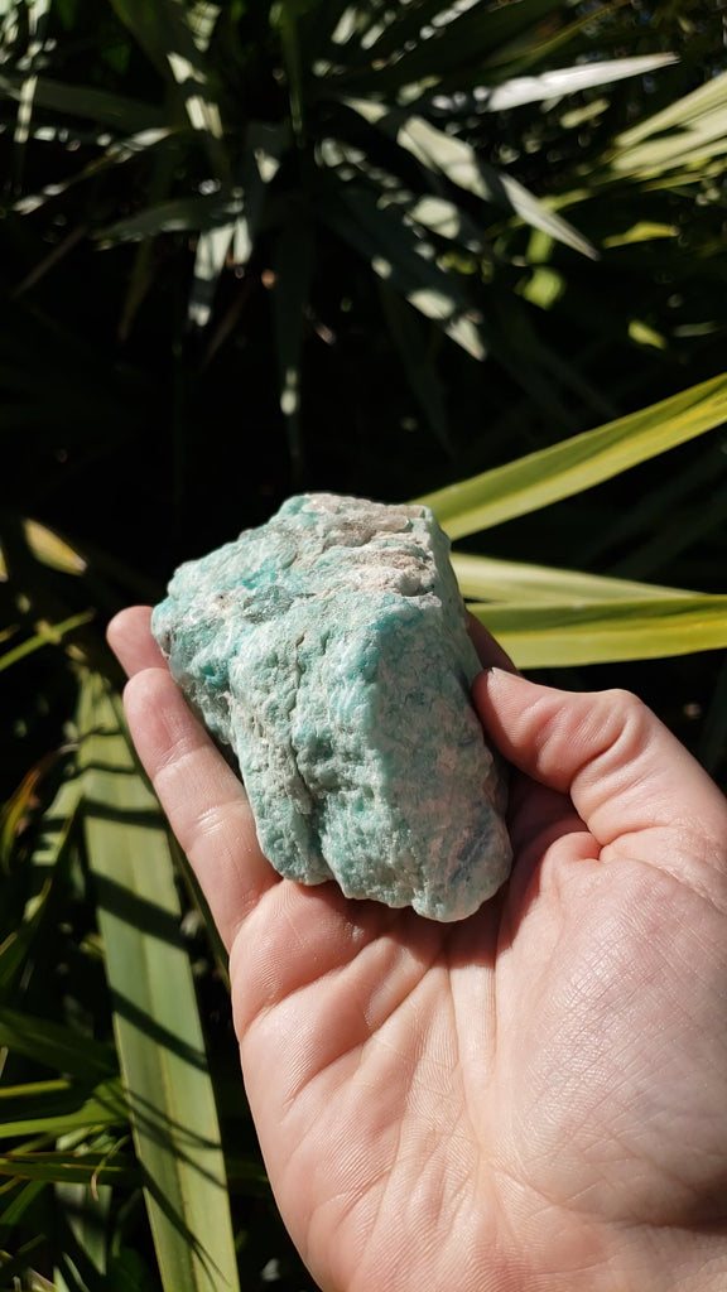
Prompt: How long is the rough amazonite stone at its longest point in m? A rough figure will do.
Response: 0.08 meters.

